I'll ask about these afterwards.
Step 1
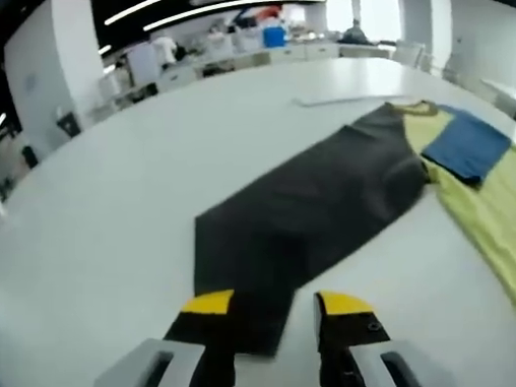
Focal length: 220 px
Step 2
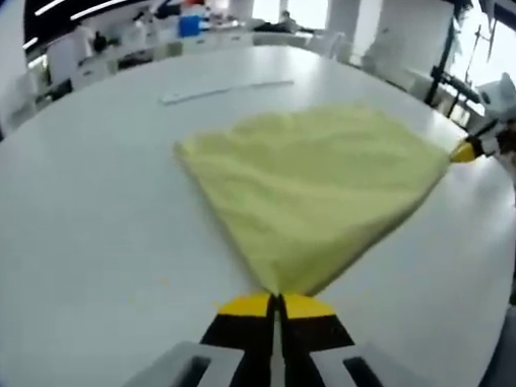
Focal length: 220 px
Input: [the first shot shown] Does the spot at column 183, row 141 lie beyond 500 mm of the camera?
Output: Nope
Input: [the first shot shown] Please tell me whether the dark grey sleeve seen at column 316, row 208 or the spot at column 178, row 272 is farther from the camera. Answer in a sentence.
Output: The more distant is the dark grey sleeve seen at column 316, row 208.
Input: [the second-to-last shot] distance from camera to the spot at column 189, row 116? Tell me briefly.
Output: 426 mm or so.
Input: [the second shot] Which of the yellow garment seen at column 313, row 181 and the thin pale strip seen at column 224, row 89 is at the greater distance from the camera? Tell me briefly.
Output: The thin pale strip is further.
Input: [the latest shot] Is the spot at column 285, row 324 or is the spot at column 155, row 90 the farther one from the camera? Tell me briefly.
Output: It's the spot at column 155, row 90.
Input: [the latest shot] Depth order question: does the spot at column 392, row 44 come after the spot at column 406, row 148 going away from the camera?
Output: Yep
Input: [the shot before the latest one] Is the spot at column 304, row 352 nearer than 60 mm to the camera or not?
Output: Nope
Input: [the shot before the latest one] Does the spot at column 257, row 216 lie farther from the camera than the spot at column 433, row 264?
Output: Yep
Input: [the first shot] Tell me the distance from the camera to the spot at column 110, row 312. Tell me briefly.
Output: 124 mm.
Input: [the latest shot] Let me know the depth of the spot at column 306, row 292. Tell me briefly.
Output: Roughly 124 mm from the viewpoint.
